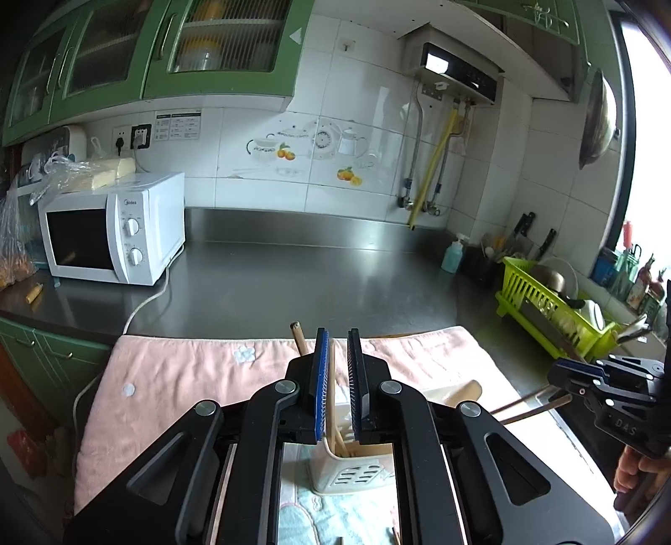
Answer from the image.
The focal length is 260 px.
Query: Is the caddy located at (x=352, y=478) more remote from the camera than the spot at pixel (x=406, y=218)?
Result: Nope.
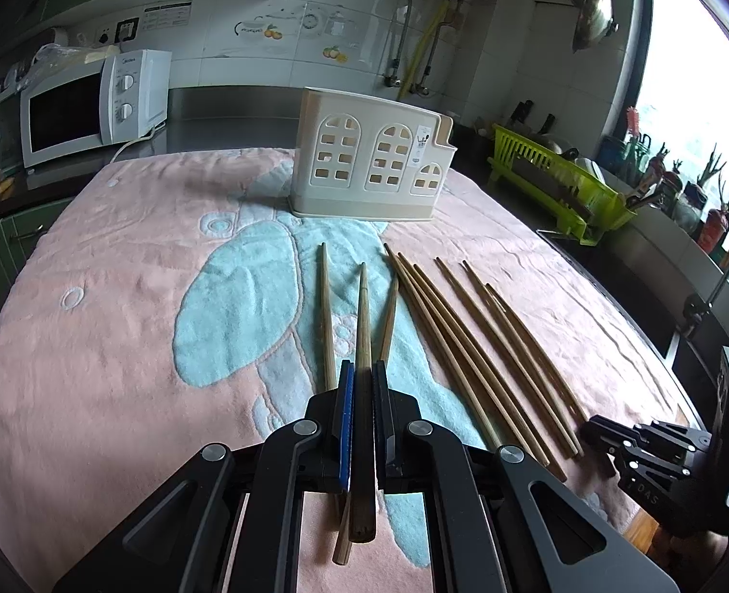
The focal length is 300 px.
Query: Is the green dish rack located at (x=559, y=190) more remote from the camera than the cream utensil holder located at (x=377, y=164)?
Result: Yep.
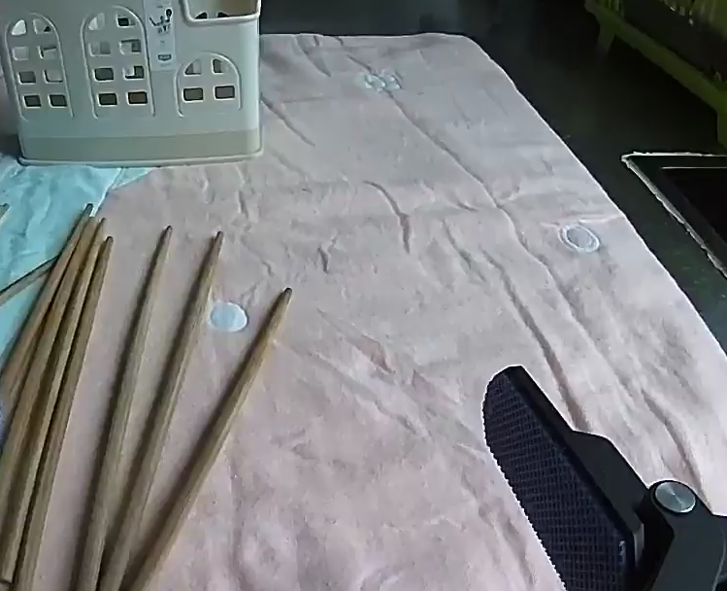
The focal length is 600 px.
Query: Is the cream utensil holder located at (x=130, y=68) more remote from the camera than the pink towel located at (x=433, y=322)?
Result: Yep.
